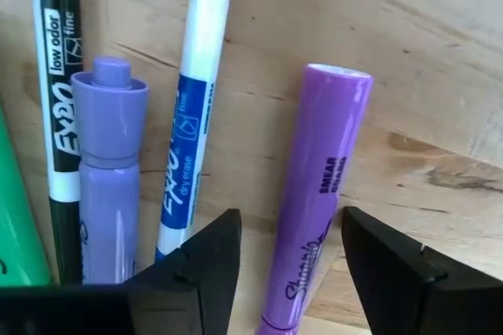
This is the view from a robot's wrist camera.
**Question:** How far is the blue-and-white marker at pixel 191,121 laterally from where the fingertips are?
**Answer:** 3.0 centimetres to the left

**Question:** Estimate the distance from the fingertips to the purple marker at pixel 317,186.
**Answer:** 2.7 centimetres

